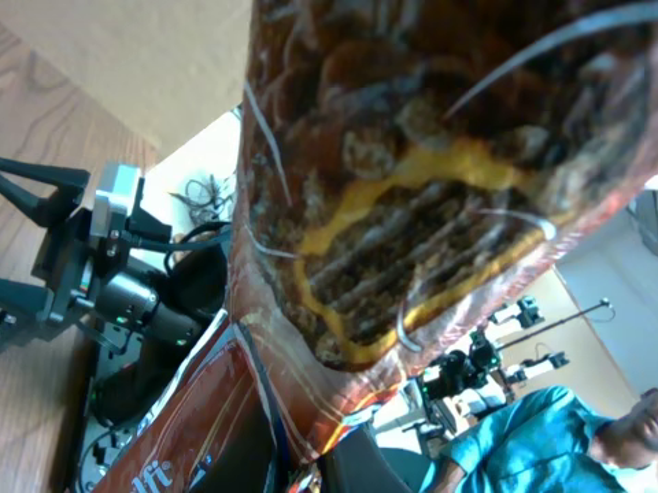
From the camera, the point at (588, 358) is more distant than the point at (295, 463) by 374.6 centimeters.
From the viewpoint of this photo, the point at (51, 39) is 69.2 centimeters away.
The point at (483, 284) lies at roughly 6.2 centimeters from the camera.
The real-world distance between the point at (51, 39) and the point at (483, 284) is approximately 86.2 centimeters.
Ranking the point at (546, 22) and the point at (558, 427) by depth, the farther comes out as the point at (558, 427).
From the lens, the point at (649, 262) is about 464.9 centimeters away.
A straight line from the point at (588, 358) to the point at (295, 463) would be 440.8 centimeters long.
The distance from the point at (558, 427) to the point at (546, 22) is 148.7 centimeters.
